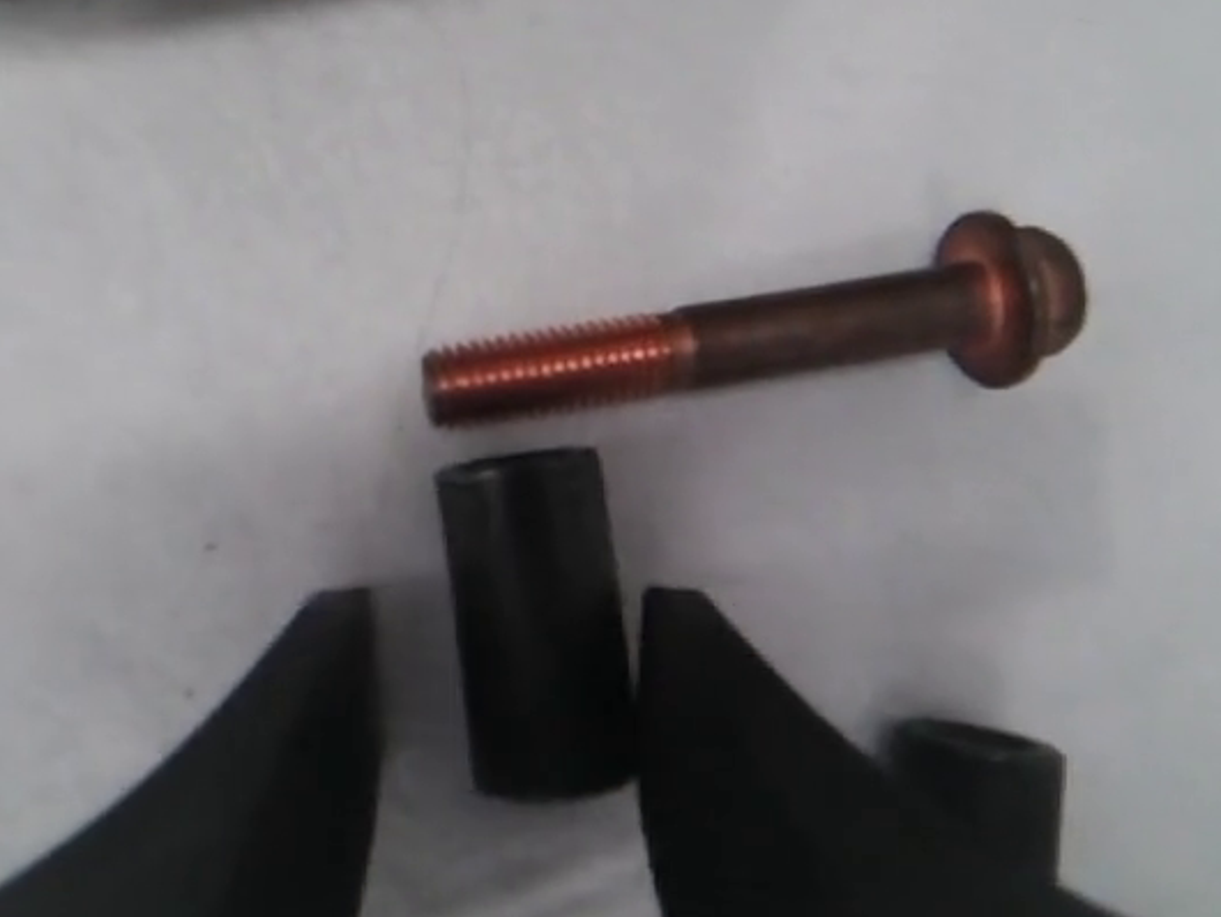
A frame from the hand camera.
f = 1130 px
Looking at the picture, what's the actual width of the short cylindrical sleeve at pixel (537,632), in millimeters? about 18 mm
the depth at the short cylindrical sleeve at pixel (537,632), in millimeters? about 118 mm
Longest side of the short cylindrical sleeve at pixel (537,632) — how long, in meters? about 0.035 m
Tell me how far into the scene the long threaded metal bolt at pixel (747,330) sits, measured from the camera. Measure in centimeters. about 13.1 cm
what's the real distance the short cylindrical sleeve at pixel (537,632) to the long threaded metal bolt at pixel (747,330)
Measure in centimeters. about 4.2 cm
